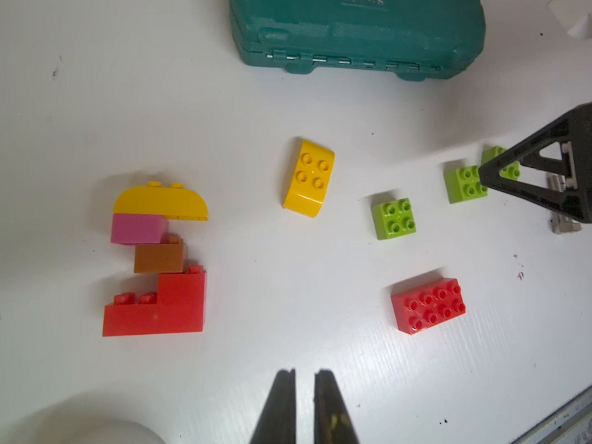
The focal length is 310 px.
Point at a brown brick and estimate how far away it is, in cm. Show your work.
Position in the image: (156, 258)
Edge pixels: (135, 254), (186, 254)
Size in pixels = 186 - 135 = 51 px
Actual size ≈ 3.4 cm
Distance = focal length · actual size / size in pixels = 310 · 3.4 / 51 = 20.7 cm
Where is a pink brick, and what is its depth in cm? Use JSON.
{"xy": [135, 228], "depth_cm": 21.4}
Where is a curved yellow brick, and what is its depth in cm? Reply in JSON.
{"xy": [175, 201], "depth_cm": 22.4}
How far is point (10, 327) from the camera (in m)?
0.213
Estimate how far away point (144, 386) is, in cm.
22.9
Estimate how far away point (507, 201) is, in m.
0.339
